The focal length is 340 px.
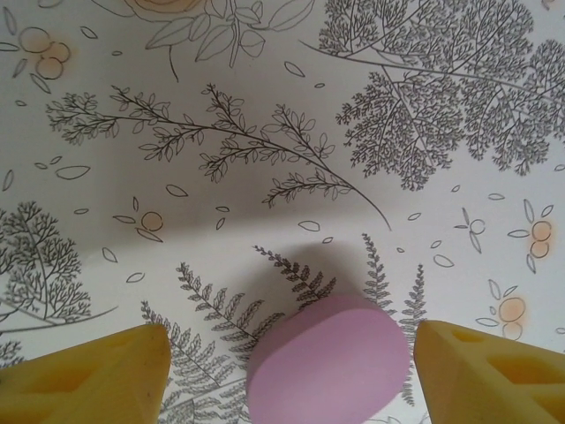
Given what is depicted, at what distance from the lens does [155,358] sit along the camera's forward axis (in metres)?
0.085

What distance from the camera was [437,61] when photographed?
0.138 metres

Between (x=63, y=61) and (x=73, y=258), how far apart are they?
0.069 meters

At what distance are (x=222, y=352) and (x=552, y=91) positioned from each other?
6.92 inches

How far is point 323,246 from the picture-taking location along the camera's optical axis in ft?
0.447

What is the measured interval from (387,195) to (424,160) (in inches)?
0.83

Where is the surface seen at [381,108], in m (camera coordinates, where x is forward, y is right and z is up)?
(0.136, 0.038, 0.041)

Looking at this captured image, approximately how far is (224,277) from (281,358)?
37 millimetres

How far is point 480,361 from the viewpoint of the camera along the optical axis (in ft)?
0.216

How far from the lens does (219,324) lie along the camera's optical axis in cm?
13.3

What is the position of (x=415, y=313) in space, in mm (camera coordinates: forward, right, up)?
(144, 55, -42)

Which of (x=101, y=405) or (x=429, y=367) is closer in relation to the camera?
(x=101, y=405)

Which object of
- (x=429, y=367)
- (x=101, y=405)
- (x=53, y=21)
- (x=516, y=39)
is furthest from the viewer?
(x=516, y=39)

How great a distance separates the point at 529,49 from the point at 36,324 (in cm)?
22.2

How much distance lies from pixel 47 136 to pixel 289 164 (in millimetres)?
86

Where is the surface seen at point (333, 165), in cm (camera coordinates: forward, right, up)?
(13.5, 1.9, 1.8)

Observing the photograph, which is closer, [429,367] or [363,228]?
[429,367]

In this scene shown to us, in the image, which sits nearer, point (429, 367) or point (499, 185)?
point (429, 367)

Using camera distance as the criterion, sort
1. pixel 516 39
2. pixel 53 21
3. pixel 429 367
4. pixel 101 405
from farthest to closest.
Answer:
1. pixel 516 39
2. pixel 53 21
3. pixel 429 367
4. pixel 101 405

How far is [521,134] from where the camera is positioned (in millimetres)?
146

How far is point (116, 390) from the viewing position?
0.067 metres

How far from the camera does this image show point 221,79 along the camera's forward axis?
0.413 feet

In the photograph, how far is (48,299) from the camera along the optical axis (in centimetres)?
12.3
